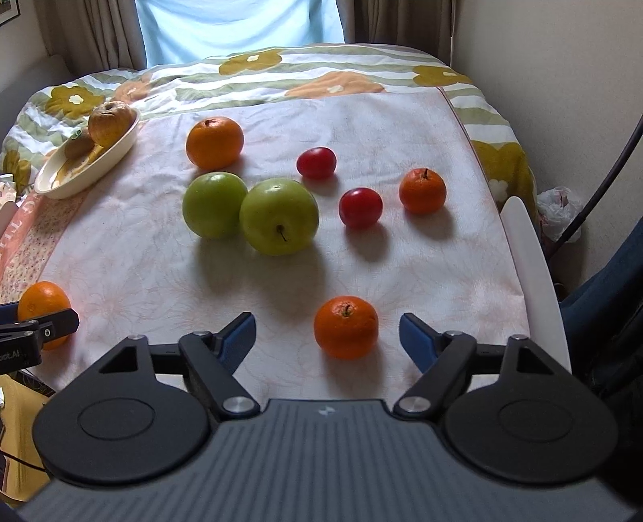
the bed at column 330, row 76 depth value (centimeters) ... 84.3
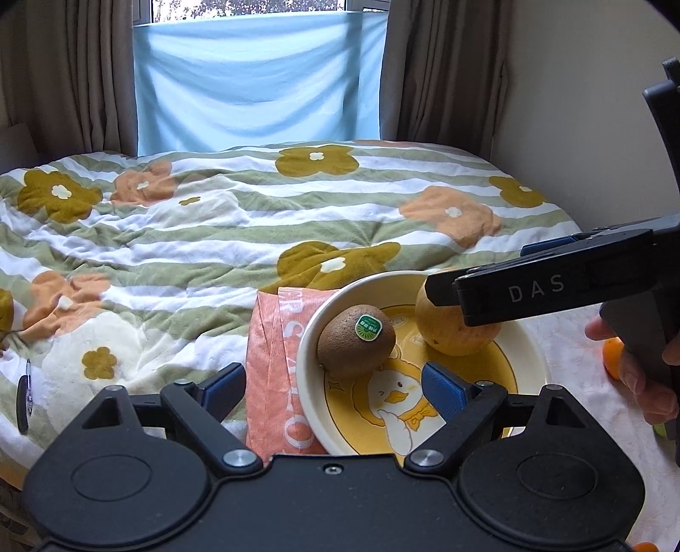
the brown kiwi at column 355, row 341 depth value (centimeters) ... 22.2
